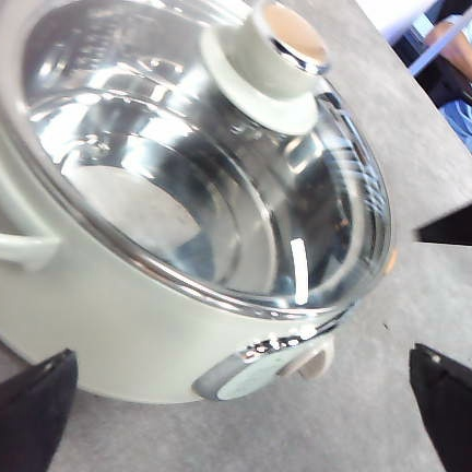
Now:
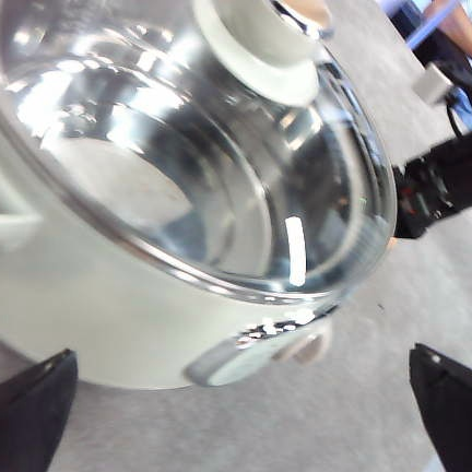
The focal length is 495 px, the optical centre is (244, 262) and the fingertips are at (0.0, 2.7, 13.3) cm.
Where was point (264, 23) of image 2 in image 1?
[265, 60]
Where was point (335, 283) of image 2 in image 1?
[337, 300]
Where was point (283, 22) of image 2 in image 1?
[283, 59]
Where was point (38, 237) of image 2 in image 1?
[58, 257]
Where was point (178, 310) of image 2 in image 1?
[187, 325]
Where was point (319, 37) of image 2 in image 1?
[318, 72]
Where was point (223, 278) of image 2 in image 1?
[230, 295]
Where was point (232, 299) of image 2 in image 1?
[239, 315]
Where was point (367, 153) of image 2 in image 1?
[367, 178]
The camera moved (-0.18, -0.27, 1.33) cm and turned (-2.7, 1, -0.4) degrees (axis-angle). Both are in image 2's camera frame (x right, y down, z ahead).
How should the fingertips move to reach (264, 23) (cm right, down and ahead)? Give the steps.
In image 1: (265, 60)
Lens distortion: small, but the parallax is too slight for a reliable depth
Estimated depth ≈ 20.8 cm
Right of the camera = (x − centre x) × depth / focal length = (264 − 244) × 20.8 / 495 = 0.8 cm
Down from the camera = (y − centre y) × depth / focal length = (23 − 262) × 20.8 / 495 = -10.0 cm
Offset = (right, down, depth) − fingertips = (0.8, -10.0, 20.8) − (0.0, 2.7, 13.3) = (0.8, -12.7, 7.5) cm
Between the fingers? no
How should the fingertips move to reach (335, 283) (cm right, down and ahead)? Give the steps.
In image 1: (337, 300)
Lens distortion: small
With the camera's turn undone = (337, 300) rotated by (2.7, -1, 0.4) degrees = (328, 277)
Disparity in x = 328 − 335 = -7 px, too small to triangulate
Estimated depth ≈ 23.7 cm
Right of the camera = (x − centre x) × depth / focal length = (335 − 244) × 23.7 / 495 = 4.4 cm
Down from the camera = (y − centre y) × depth / focal length = (283 − 262) × 23.7 / 495 = 1.0 cm
Offset = (right, down, depth) − fingertips = (4.4, 1.0, 23.7) − (0.0, 2.7, 13.3) = (4.4, -1.7, 10.4) cm
Between the fingers? no
